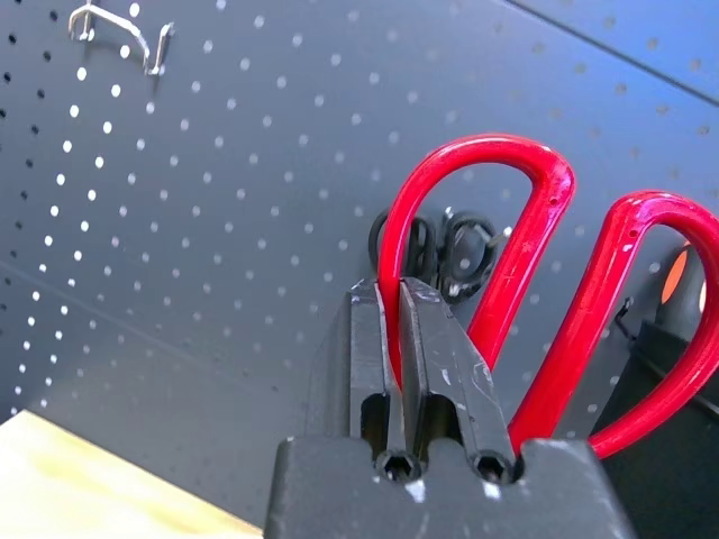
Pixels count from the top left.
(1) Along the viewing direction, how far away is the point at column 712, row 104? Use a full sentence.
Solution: The camera is separated from the point at column 712, row 104 by 227mm.
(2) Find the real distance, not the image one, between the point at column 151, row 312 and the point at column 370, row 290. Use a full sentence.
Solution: The estimated distance from the point at column 370, row 290 to the point at column 151, row 312 is 250mm.
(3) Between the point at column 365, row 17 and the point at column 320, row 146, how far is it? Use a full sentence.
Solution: Between the point at column 320, row 146 and the point at column 365, row 17, the distance is 73mm.
